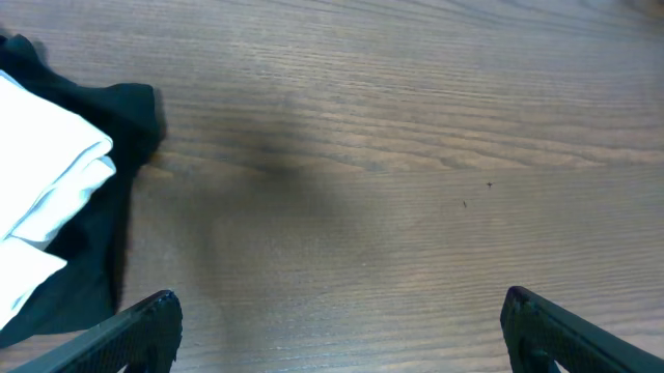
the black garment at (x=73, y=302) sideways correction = 15 centimetres to the left.
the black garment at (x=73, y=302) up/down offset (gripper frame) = 8 centimetres down.
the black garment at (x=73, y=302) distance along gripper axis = 8 centimetres.
